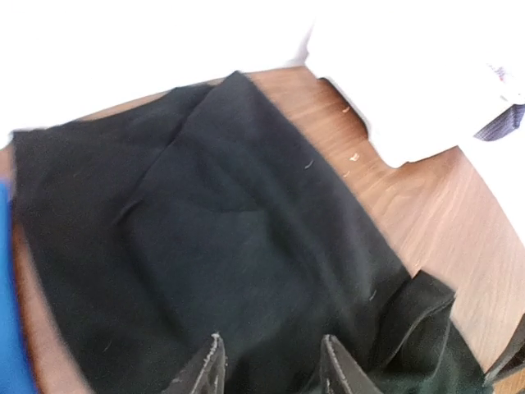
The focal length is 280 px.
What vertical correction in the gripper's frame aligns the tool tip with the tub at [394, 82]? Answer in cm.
You'd move 10.2 cm up.
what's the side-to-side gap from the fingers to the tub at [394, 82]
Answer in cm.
13.4 cm right or so.
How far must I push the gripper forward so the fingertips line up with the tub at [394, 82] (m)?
Roughly 0.233 m.
